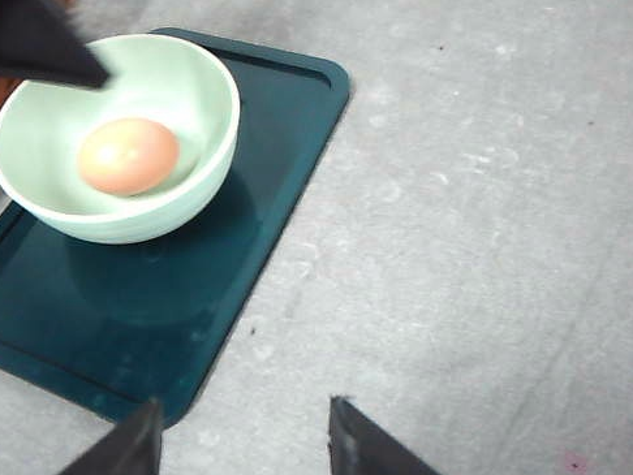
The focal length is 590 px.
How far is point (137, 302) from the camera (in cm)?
32.4
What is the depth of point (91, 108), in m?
0.36
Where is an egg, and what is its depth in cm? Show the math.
Location: (129, 155)
Opposite edges: (77, 156), (177, 156)
Apparent size = 177 - 77 = 100 px
True size: about 6.1 cm
Distance = focal length * true size / apparent size = 590 * 6.1 / 100 = 36.0 cm
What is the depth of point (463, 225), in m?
0.33
